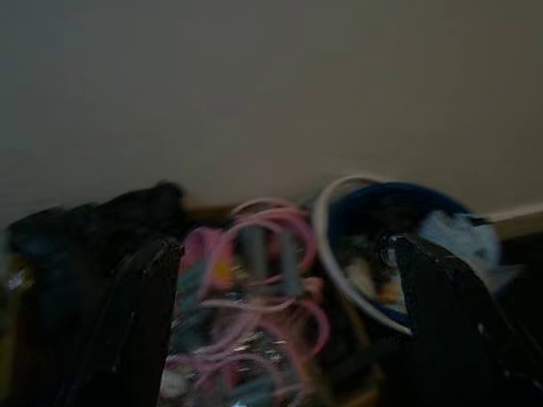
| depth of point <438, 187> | 93cm. |
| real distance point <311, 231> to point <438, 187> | 39cm. |
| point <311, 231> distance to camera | 71cm. |
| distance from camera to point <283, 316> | 62cm. |
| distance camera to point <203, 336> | 61cm. |
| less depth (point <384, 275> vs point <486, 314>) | Point <486, 314>. |
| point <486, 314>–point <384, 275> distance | 75cm. |
